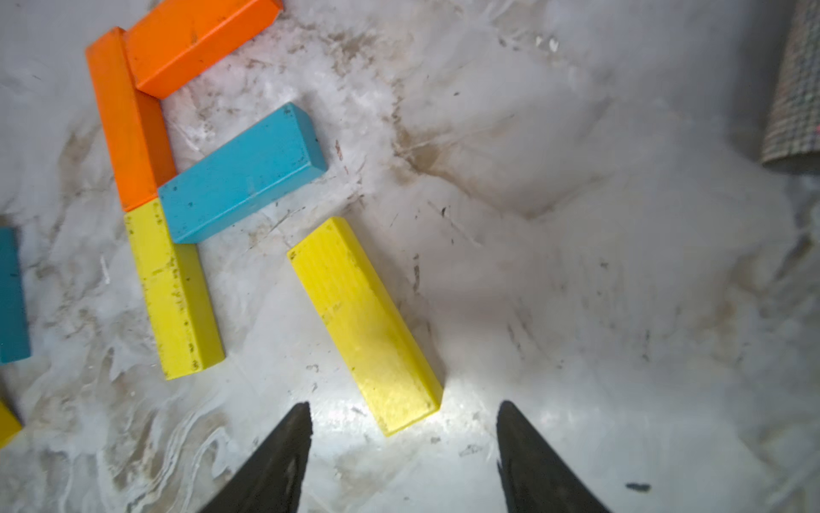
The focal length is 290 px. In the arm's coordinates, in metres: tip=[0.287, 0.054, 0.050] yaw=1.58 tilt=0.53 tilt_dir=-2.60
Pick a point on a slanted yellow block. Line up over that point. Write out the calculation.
Slanted yellow block: at (391, 371)
Where the gripper would land: (423, 384)
Error right in the image ≈ -0.014 m
Error up in the image ≈ 0.004 m
Image right, in the arm's axes = (cos(yaw), sin(yaw)) = (cos(1.58), sin(1.58)) = (-0.009, 1.000)
Image up, in the arm's axes = (-sin(yaw), cos(yaw)) = (-1.000, -0.009)
Move = error right × image right + error up × image up = -0.014 × (-0.009, 1.000) + 0.004 × (-1.000, -0.009) = (-0.004, -0.014) m
Target = tip + move = (0.287, 0.054) + (-0.004, -0.014) = (0.283, 0.040) m
Length of the move = √((-0.004)² + (-0.014)²) = 0.015 m
Lined up to begin with (within 0.02 m)? 0.015 < 0.02, so yes
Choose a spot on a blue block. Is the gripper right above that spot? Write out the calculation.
Blue block: at (271, 159)
Where the gripper would land: (423, 384)
Error right in the image ≈ -0.070 m
Error up in the image ≈ 0.091 m
Image right, in the arm's axes = (cos(yaw), sin(yaw)) = (cos(1.58), sin(1.58)) = (-0.009, 1.000)
Image up, in the arm's axes = (-sin(yaw), cos(yaw)) = (-1.000, -0.009)
Move = error right × image right + error up × image up = -0.070 × (-0.009, 1.000) + 0.091 × (-1.000, -0.009) = (-0.090, -0.071) m
Target = tip + move = (0.287, 0.054) + (-0.090, -0.071) = (0.197, -0.017) m
Length of the move = √((-0.090)² + (-0.071)²) = 0.115 m
Lined up (within 0.02 m)? 0.115 ≥ 0.02, so no
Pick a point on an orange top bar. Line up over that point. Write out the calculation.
Orange top bar: at (189, 33)
Where the gripper would land: (423, 384)
Error right in the image ≈ -0.118 m
Error up in the image ≈ 0.151 m
Image right, in the arm's axes = (cos(yaw), sin(yaw)) = (cos(1.58), sin(1.58)) = (-0.009, 1.000)
Image up, in the arm's axes = (-sin(yaw), cos(yaw)) = (-1.000, -0.009)
Move = error right × image right + error up × image up = -0.118 × (-0.009, 1.000) + 0.151 × (-1.000, -0.009) = (-0.150, -0.119) m
Target = tip + move = (0.287, 0.054) + (-0.150, -0.119) = (0.137, -0.065) m
Length of the move = √((-0.150)² + (-0.119)²) = 0.191 m
Lined up to begin with (within 0.02 m)? 0.191 ≥ 0.02, so no
